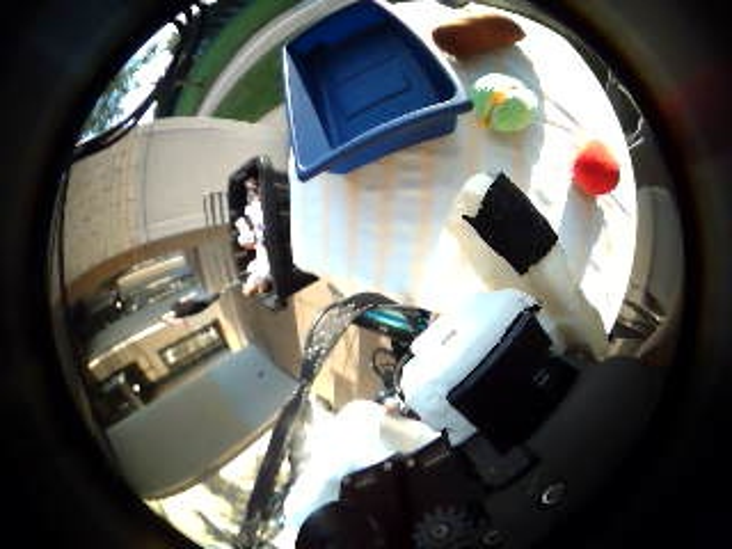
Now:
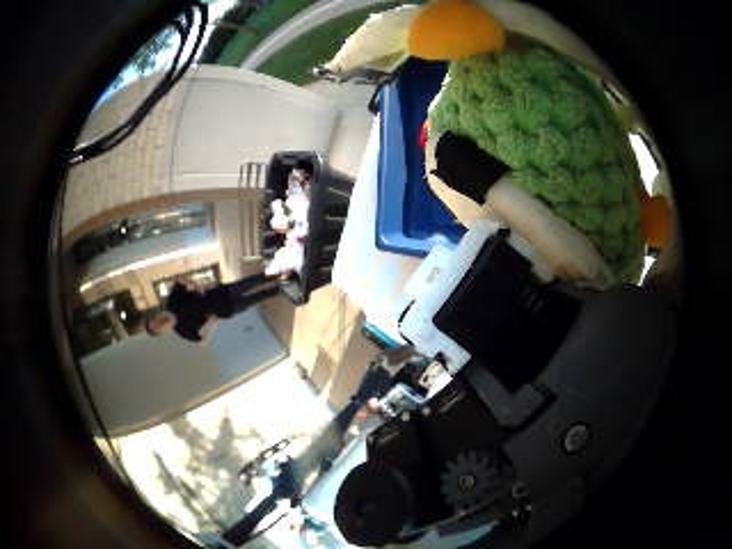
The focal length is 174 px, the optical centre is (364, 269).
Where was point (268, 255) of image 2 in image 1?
[244, 276]
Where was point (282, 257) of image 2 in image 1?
[254, 271]
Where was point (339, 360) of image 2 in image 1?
[356, 379]
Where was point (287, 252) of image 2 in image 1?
[257, 264]
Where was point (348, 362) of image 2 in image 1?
[366, 378]
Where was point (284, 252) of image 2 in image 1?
[255, 265]
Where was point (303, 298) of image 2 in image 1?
[278, 303]
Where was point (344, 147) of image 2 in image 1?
hidden
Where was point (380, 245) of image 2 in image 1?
[304, 172]
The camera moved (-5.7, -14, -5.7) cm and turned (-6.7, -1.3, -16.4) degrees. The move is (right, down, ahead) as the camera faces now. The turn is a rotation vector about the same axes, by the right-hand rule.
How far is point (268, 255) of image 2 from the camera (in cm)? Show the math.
Same point in image 1: (244, 276)
Lens distortion: too large to triangulate
Estimated depth ≈ 78.8 cm
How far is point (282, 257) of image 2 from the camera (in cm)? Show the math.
Same point in image 1: (254, 271)
Lens distortion: too large to triangulate
Estimated depth ≈ 65.4 cm
